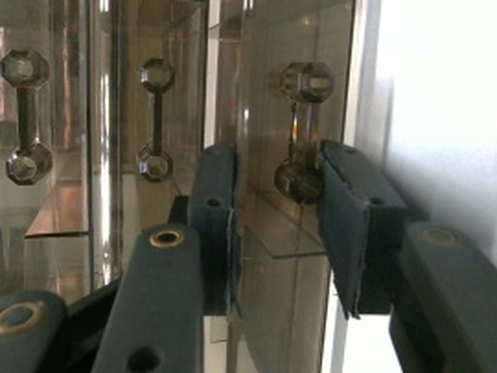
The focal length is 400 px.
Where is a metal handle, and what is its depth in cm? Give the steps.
Pixel: (23, 65)
Edge pixels: (23, 51), (30, 183)
Apparent size = sqrt((30 - 23)^2 + (183 - 51)^2) = 132 px
True size ≈ 3.4 cm
Distance from the camera = focal length * true size / apparent size = 400 * 3.4 / 132 = 10.3 cm
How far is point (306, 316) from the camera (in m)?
0.102
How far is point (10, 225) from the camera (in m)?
0.112
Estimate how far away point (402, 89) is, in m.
0.094
